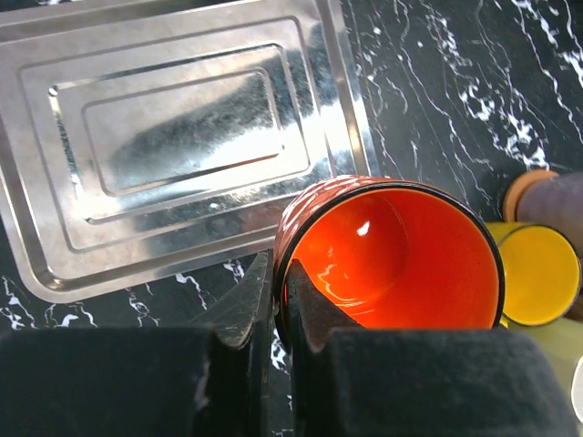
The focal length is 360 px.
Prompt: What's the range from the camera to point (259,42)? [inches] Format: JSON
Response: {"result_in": 13.7}

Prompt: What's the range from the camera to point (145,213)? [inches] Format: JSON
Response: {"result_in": 13.3}

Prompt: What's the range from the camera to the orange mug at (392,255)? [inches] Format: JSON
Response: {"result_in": 7.3}

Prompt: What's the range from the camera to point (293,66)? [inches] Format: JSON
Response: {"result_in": 13.9}

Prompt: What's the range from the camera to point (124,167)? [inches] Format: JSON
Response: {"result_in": 13.1}

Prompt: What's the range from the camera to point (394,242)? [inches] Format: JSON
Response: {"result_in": 7.3}

